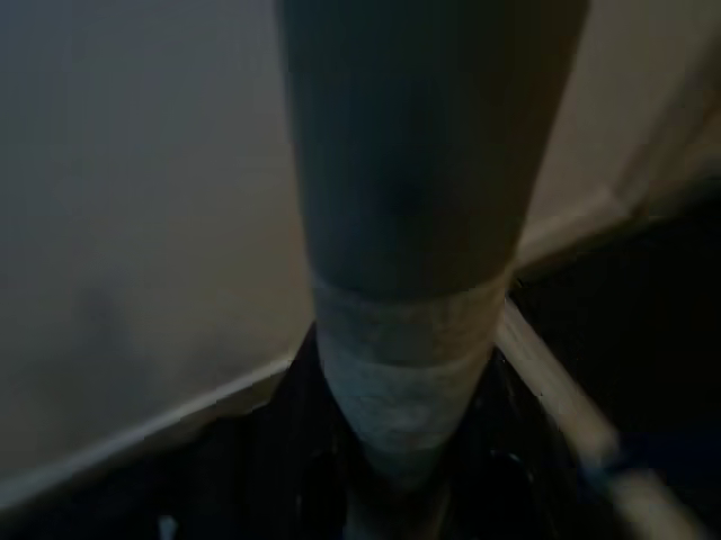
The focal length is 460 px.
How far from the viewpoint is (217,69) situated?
1.010ft

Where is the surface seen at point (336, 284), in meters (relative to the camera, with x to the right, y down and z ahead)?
(-0.003, 0.002, 0.056)

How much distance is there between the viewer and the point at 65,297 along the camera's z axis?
1.242 ft

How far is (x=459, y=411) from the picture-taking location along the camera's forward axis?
0.211ft

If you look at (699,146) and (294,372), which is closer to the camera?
(294,372)

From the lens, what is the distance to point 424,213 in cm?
5.4

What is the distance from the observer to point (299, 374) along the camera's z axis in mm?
70

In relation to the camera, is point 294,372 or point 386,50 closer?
point 386,50

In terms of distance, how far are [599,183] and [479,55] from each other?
0.804 m

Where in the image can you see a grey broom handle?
[418,226]

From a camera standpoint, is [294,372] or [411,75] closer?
[411,75]

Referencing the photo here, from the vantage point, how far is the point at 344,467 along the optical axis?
0.201ft

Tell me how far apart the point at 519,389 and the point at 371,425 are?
0.96 inches

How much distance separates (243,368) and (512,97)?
0.581 m

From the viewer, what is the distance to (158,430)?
59.3 centimetres

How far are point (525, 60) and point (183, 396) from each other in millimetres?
601

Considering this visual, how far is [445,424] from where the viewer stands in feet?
0.211

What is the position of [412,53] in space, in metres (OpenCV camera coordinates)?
(0.005, -0.024, 0.050)
